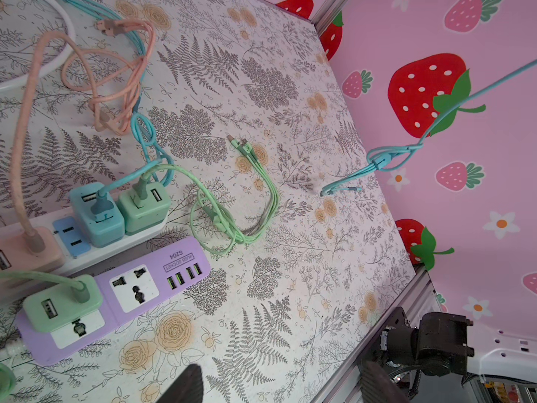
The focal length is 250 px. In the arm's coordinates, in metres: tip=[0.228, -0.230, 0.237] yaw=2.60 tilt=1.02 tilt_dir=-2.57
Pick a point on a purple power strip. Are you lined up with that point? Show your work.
Purple power strip: at (154, 278)
Going straight down, the gripper lands at: (152, 361)
Error right in the picture ≈ -0.019 m
Error up in the picture ≈ 0.074 m
Picture right, in the arm's axes = (cos(yaw), sin(yaw)) = (cos(2.60), sin(2.60)) = (-0.857, 0.516)
Picture up, in the arm's axes = (-sin(yaw), cos(yaw)) = (-0.516, -0.857)
Move = error right · picture right + error up · picture up = -0.019 · (-0.857, 0.516) + 0.074 · (-0.516, -0.857) = (-0.022, -0.073) m
Goal = tip + move = (0.228, -0.230) + (-0.022, -0.073) = (0.206, -0.303) m
Length of the move = √((-0.022)² + (-0.073)²) = 0.076 m
Lined up (within 0.02 m)? 0.076 ≥ 0.02, so no
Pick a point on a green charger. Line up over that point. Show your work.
Green charger: at (61, 305)
Going straight down, the gripper lands at: (152, 361)
Error right in the picture ≈ -0.082 m
Error up in the picture ≈ 0.037 m
Picture right, in the arm's axes = (cos(yaw), sin(yaw)) = (cos(2.60), sin(2.60)) = (-0.857, 0.516)
Picture up, in the arm's axes = (-sin(yaw), cos(yaw)) = (-0.516, -0.857)
Move = error right · picture right + error up · picture up = -0.082 · (-0.857, 0.516) + 0.037 · (-0.516, -0.857) = (0.051, -0.074) m
Goal = tip + move = (0.228, -0.230) + (0.051, -0.074) = (0.279, -0.304) m
Length of the move = √(0.051² + (-0.074)²) = 0.090 m
Lined up already (within 0.02 m)? 0.090 ≥ 0.02, so no
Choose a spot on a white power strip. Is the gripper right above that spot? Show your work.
White power strip: at (65, 231)
Going straight down, the gripper lands at: (152, 361)
Error right in the picture ≈ -0.098 m
Error up in the picture ≈ 0.102 m
Picture right, in the arm's axes = (cos(yaw), sin(yaw)) = (cos(2.60), sin(2.60)) = (-0.857, 0.516)
Picture up, in the arm's axes = (-sin(yaw), cos(yaw)) = (-0.516, -0.857)
Move = error right · picture right + error up · picture up = -0.098 · (-0.857, 0.516) + 0.102 · (-0.516, -0.857) = (0.031, -0.138) m
Goal = tip + move = (0.228, -0.230) + (0.031, -0.138) = (0.259, -0.368) m
Length of the move = √(0.031² + (-0.138)²) = 0.141 m
Lined up (within 0.02 m)? 0.141 ≥ 0.02, so no
